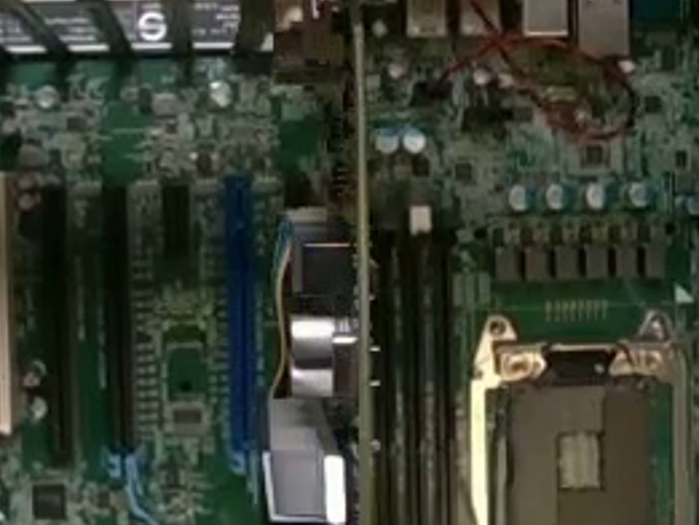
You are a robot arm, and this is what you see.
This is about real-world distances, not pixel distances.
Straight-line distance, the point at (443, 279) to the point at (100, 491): 0.137 metres.
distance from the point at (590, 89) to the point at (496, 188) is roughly 0.048 metres
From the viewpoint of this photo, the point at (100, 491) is 0.357 metres away.
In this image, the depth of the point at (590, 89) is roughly 0.373 metres.
